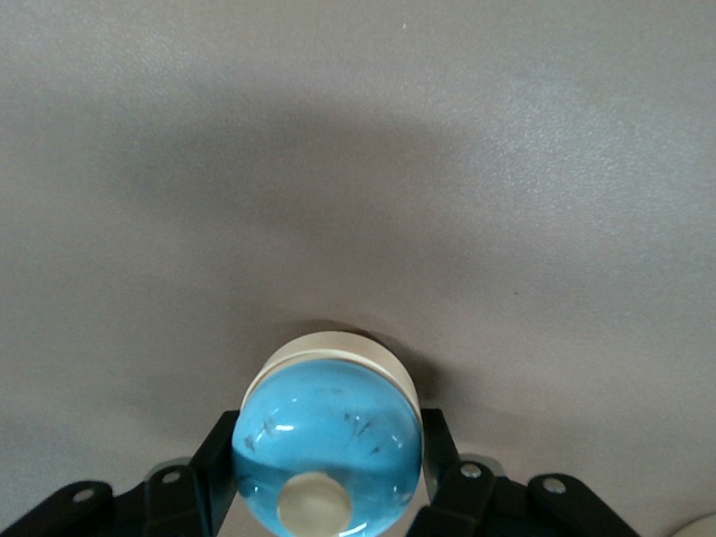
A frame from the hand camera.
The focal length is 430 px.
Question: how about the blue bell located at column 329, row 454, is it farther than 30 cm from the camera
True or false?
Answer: false

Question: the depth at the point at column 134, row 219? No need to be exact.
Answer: 15 cm

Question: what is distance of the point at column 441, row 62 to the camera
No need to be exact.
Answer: 13 cm

